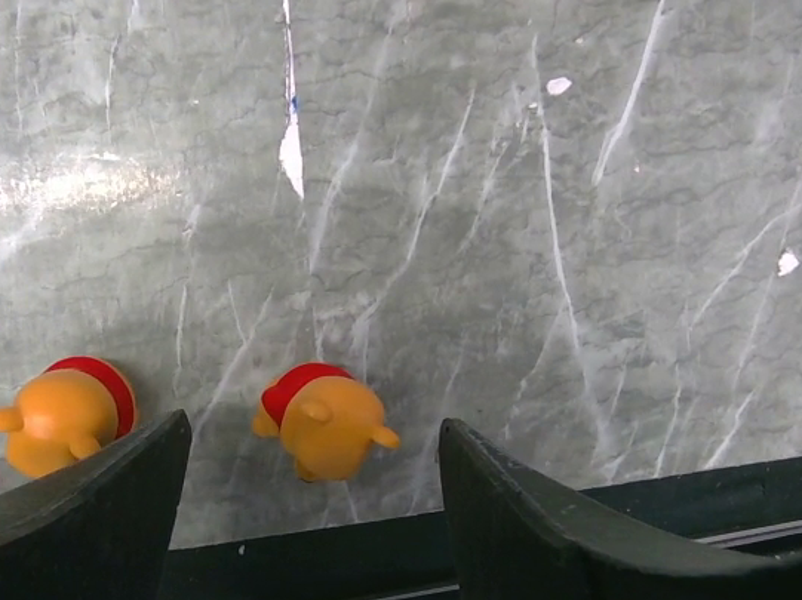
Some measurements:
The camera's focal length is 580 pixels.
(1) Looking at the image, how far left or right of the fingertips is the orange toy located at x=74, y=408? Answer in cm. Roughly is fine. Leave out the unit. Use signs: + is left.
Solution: 5
